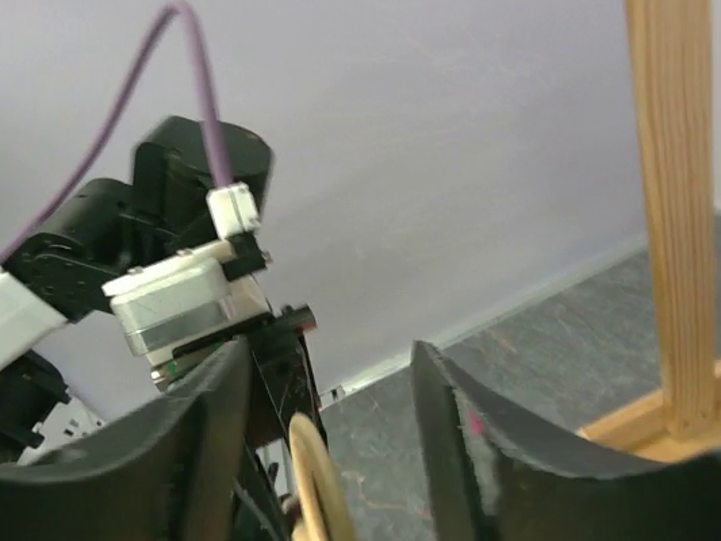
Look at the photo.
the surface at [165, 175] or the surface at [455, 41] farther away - the surface at [455, 41]
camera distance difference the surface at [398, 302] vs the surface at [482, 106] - 0.12m
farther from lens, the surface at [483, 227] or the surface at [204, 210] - the surface at [483, 227]
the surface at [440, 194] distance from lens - 0.77m
